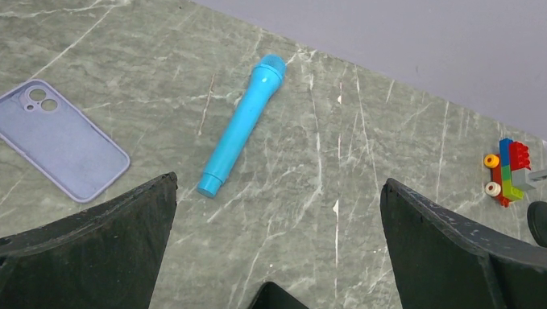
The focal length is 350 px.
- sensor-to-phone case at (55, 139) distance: 41.3 cm
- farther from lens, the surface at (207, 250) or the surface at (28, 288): the surface at (207, 250)
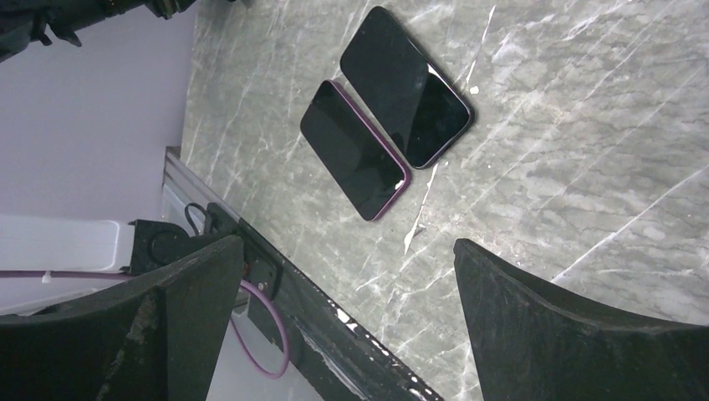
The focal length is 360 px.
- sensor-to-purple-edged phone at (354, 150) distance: 35.9 cm
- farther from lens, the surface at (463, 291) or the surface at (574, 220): the surface at (574, 220)
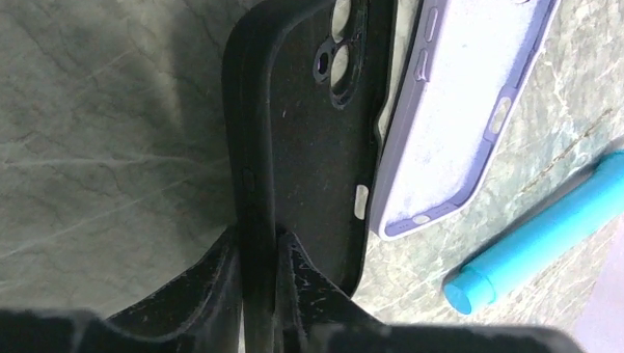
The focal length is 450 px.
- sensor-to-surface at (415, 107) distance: 17.6 cm
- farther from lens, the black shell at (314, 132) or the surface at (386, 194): the surface at (386, 194)
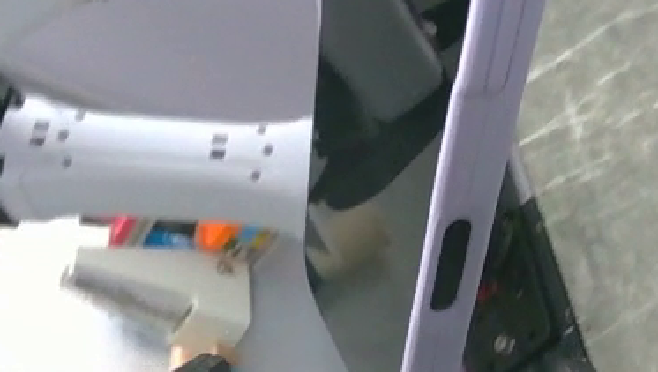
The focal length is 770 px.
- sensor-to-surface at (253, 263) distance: 94.8 cm
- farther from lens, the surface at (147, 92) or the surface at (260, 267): the surface at (260, 267)
